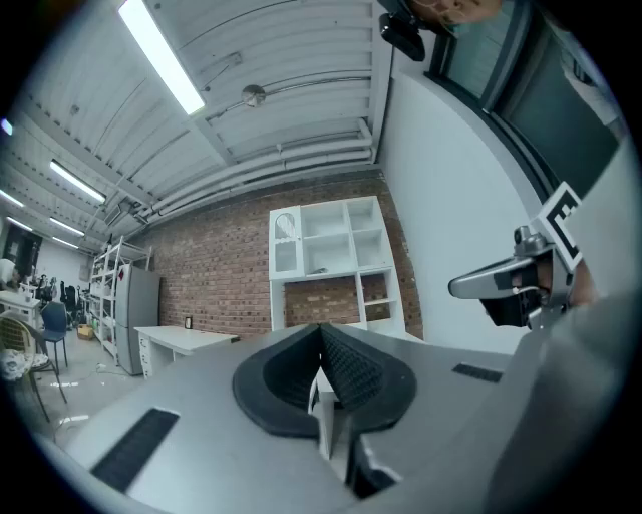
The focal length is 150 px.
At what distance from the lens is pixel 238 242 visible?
1.719m

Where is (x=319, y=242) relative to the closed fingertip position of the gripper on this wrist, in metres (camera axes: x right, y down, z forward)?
(-0.014, -0.151, 1.279)

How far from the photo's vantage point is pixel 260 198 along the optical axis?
73.75 inches

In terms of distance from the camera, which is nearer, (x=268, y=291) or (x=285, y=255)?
(x=285, y=255)

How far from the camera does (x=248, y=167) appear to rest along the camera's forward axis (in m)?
1.501

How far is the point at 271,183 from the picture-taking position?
190.4 centimetres

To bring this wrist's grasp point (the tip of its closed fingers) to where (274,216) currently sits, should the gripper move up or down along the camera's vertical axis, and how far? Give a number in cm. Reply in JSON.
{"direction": "up", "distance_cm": 39.9}

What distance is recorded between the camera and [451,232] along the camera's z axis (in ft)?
2.697

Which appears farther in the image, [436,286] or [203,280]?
[203,280]

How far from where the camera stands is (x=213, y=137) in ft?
4.169

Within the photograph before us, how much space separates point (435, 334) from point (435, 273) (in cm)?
54.9

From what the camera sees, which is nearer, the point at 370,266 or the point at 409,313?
the point at 370,266

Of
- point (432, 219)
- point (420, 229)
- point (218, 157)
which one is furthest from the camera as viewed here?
point (218, 157)

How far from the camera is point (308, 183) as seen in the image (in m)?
1.847

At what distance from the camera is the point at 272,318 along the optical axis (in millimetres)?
1114

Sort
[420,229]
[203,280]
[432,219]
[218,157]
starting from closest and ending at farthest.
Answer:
[432,219], [420,229], [218,157], [203,280]

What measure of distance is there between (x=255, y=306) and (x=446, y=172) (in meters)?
2.007

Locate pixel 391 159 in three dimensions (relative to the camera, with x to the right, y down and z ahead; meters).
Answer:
(0.810, -1.063, 1.460)

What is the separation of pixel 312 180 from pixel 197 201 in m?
1.726

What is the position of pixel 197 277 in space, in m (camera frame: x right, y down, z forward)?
(-1.622, 0.326, 1.664)

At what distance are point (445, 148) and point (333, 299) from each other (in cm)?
149.5

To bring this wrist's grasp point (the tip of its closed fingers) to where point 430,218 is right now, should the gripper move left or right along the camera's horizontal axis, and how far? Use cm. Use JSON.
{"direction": "right", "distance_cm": 87.2}

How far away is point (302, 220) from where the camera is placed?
1380mm

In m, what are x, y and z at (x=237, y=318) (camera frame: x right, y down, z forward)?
(-0.906, 0.721, 1.461)

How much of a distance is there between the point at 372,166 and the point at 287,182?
3.816ft

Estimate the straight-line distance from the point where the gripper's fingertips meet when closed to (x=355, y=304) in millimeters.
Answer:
1371

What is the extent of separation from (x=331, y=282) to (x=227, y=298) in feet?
3.937
